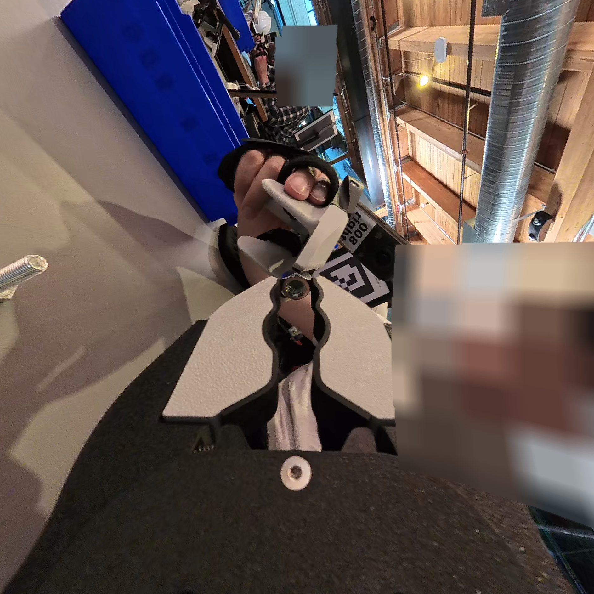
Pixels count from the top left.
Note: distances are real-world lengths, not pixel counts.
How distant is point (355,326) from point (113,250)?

231 mm

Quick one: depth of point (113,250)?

224 mm

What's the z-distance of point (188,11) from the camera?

992 mm

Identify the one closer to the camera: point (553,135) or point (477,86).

point (553,135)

